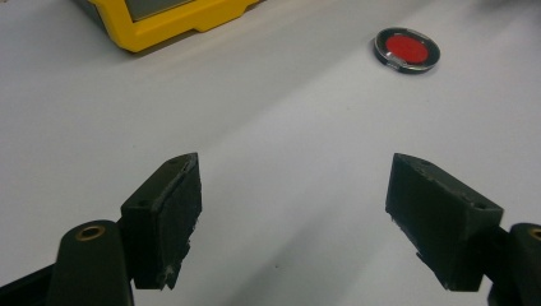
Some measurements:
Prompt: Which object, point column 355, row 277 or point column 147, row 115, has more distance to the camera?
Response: That would be point column 147, row 115.

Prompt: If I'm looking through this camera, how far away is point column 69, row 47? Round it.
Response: Approximately 25cm.

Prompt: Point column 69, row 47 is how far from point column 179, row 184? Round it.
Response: Looks like 25cm.

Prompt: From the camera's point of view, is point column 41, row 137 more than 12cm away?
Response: yes

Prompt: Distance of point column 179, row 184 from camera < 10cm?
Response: yes

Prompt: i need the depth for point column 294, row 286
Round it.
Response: About 15cm from the camera.

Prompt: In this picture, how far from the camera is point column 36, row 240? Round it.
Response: Roughly 16cm.

